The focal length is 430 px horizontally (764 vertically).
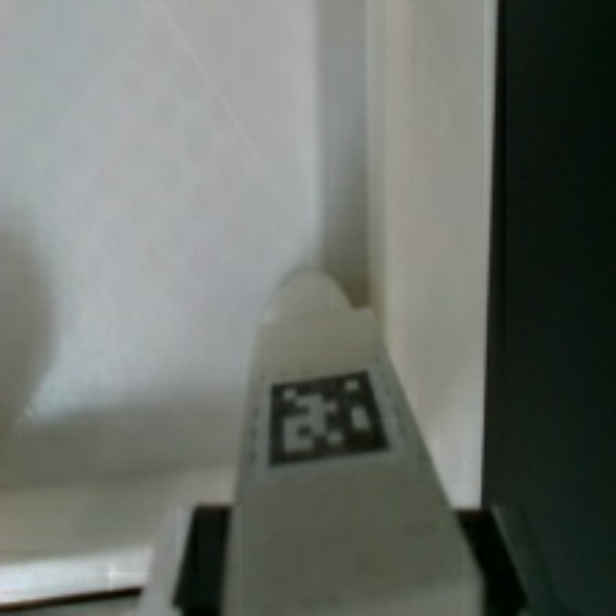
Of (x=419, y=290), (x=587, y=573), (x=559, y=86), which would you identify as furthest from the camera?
(x=587, y=573)

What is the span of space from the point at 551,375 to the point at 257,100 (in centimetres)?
10.8

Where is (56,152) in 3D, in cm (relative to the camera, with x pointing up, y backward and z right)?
(2.4, -12.5, -7.3)

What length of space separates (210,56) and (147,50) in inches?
0.69

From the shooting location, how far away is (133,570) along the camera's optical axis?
129 millimetres

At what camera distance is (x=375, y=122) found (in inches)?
4.77

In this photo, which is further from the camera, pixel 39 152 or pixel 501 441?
pixel 501 441

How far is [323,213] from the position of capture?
0.131m

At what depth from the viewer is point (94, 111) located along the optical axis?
0.124m

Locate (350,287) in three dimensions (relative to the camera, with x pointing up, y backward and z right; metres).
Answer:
(0.003, -0.135, 0.012)

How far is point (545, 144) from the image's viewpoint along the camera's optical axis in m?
0.133

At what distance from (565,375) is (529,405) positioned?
1.3 cm

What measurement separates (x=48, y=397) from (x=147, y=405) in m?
0.030

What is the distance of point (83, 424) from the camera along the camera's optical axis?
13.7 cm

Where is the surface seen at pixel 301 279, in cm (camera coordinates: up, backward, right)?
(0.4, -13.2, -0.3)

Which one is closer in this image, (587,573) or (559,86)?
(559,86)

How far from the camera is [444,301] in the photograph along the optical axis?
0.111 meters

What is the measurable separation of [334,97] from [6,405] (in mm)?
114

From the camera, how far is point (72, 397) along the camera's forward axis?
13.6cm

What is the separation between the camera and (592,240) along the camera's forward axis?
0.454 feet

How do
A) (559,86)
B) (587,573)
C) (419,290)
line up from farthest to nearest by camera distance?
1. (587,573)
2. (559,86)
3. (419,290)

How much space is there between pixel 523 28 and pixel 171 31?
10.1cm

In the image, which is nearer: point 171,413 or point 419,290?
point 419,290
